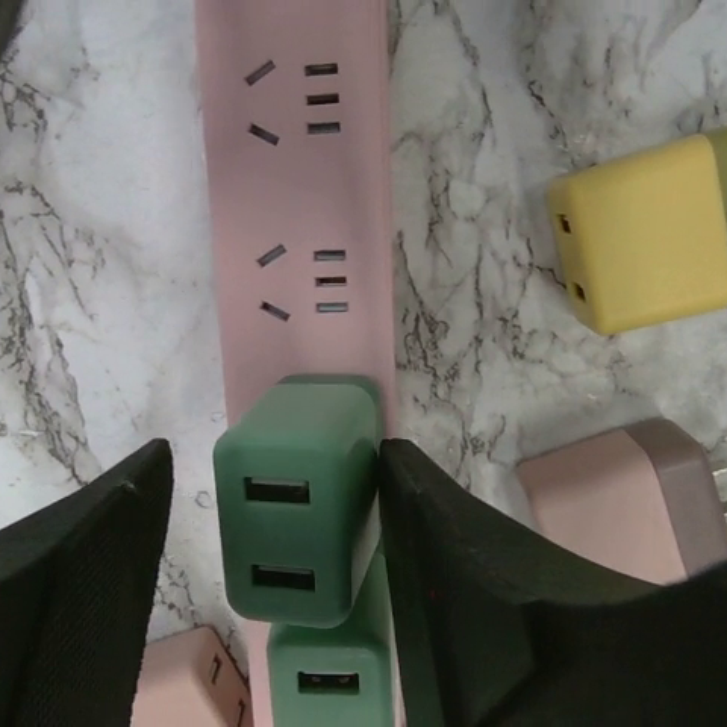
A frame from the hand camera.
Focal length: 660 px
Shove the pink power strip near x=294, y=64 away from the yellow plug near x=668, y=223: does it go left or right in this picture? Left
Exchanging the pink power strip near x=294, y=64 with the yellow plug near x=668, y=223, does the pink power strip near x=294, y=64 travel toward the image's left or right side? Right
